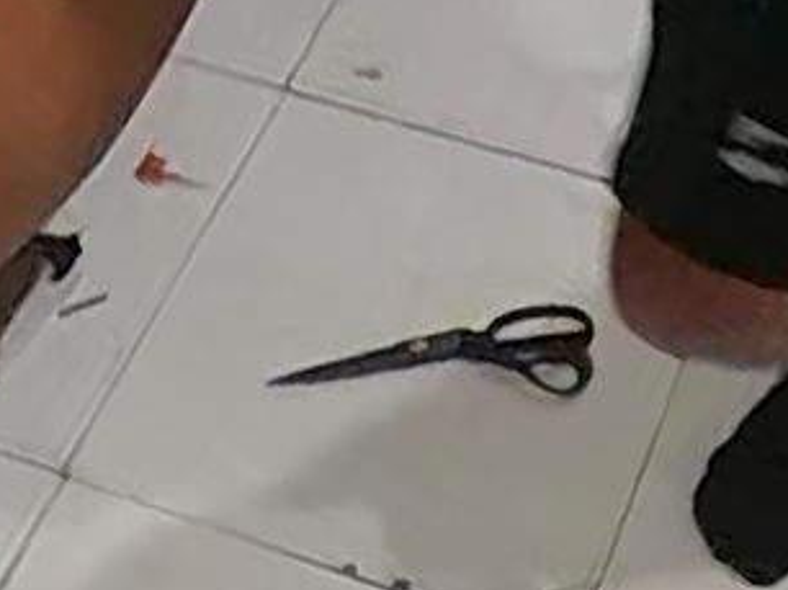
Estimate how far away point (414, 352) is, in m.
1.148
